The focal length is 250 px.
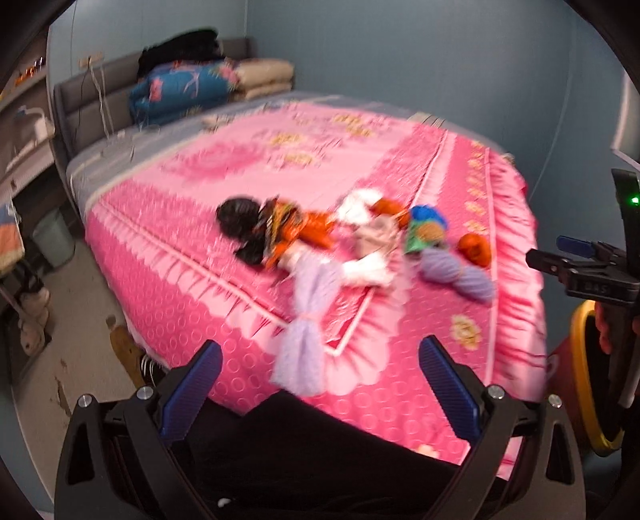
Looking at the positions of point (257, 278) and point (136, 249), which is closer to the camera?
point (257, 278)

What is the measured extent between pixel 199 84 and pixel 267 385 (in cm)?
154.0

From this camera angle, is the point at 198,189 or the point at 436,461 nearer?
the point at 436,461

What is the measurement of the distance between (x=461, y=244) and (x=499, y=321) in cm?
14.4

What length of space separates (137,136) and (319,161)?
1.181m

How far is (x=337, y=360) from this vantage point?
238mm

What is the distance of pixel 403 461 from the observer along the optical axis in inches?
6.18

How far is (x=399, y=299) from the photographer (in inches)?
11.64

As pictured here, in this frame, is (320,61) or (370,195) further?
(320,61)

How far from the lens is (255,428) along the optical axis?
17.3 centimetres

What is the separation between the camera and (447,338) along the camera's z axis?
258 mm

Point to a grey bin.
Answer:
(54, 237)

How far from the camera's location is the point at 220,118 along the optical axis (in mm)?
798

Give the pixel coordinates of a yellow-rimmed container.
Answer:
(584, 376)

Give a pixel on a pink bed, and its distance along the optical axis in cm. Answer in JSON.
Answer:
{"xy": [248, 168], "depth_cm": 54.8}

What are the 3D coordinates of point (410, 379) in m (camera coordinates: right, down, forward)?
(0.094, 0.111, 0.226)

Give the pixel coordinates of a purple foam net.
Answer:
(305,320)

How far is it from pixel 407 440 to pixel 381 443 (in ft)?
0.126

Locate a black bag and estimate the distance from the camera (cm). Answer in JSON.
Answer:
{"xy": [237, 218], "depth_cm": 33.5}

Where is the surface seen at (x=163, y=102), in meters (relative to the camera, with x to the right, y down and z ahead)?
(-0.839, -0.907, 0.880)

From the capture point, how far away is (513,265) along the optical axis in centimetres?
35.3

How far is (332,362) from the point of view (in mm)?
236
